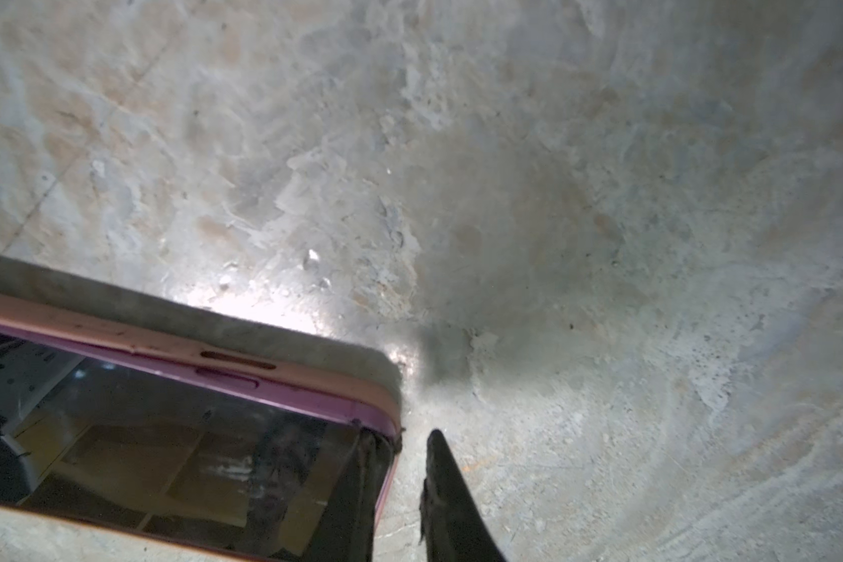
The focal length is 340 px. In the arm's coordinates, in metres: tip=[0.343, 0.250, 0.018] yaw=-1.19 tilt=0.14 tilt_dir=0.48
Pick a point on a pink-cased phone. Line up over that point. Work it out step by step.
Pink-cased phone: at (326, 395)
Going straight down, the gripper lands at: (395, 424)
Offset right in the picture ~ -0.019 m
Offset up in the picture ~ 0.011 m
Picture right, in the arm's axes = (cos(yaw), sin(yaw)) = (cos(-1.19), sin(-1.19)) = (0.372, -0.928)
Picture up, in the arm's axes = (-sin(yaw), cos(yaw)) = (0.928, 0.372)
Move = offset right * picture right + offset up * picture up = -0.019 * (0.372, -0.928) + 0.011 * (0.928, 0.372) = (0.003, 0.022) m
New position = tip + move = (0.343, 0.250) + (0.003, 0.022) = (0.346, 0.272) m
Length of the move = sqrt(0.003**2 + 0.022**2) = 0.022 m
Lined up already (within 0.02 m)? 0.022 >= 0.02, so no
